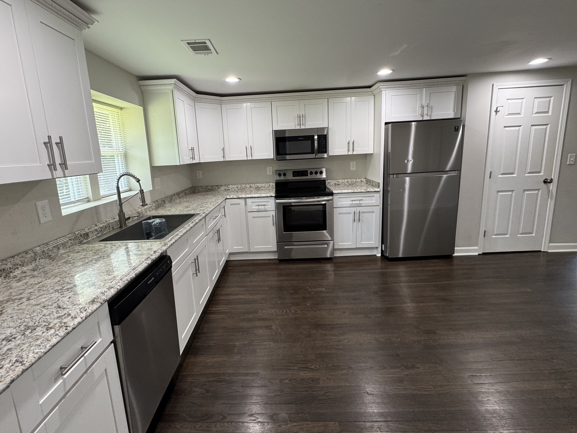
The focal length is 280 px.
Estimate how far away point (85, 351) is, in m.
0.948
